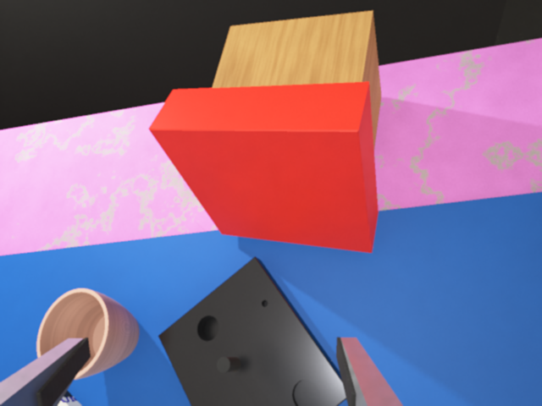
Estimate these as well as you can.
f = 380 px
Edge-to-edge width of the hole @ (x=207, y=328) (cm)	1.5
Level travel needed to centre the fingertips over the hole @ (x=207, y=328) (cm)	4.9
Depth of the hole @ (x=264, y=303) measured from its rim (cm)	0.4
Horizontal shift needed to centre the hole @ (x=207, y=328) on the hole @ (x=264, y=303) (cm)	4.0
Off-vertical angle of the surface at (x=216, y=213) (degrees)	15
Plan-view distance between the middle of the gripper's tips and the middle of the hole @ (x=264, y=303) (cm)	2.8
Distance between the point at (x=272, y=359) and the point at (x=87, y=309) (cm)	13.5
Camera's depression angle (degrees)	61
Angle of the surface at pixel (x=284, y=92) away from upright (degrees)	75
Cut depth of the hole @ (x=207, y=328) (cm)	1.0
